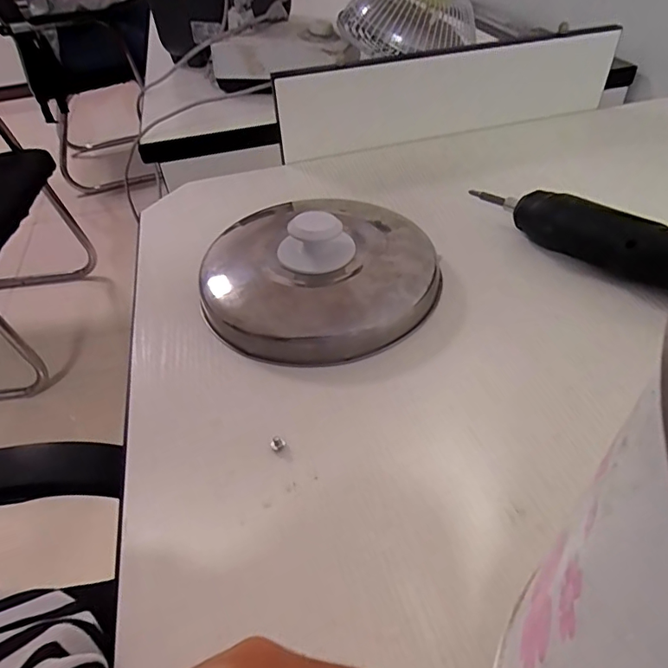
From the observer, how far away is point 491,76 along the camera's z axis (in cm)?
54.3

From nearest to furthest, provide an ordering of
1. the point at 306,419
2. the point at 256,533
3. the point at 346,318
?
the point at 256,533
the point at 306,419
the point at 346,318

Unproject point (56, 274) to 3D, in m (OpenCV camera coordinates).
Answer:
(-0.996, -0.213, 1.780)

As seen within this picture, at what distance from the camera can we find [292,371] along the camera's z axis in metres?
0.327

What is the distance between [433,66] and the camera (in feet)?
1.731

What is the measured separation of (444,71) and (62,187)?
2.041 metres

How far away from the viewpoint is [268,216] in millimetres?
440

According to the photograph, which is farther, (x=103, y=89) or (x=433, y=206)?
(x=103, y=89)

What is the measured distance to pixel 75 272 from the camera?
1781 mm

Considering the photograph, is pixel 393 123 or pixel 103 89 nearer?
pixel 393 123

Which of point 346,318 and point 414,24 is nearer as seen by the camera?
point 346,318

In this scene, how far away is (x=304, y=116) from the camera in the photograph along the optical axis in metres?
0.530

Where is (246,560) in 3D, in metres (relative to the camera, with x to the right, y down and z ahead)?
(-0.043, 0.111, 0.243)

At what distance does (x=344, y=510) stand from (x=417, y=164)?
40.6 cm

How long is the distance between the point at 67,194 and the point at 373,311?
7.226 ft

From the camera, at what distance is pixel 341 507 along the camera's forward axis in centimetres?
25.7

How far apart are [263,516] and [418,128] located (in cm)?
47.5

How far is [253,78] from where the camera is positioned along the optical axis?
70.6 centimetres

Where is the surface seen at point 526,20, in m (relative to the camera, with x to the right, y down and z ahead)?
(0.333, -0.542, 0.856)

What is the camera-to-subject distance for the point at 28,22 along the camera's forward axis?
1.819 metres

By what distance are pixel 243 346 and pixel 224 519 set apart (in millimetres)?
122

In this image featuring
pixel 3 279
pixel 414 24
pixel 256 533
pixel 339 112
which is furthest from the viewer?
pixel 3 279

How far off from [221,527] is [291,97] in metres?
0.431
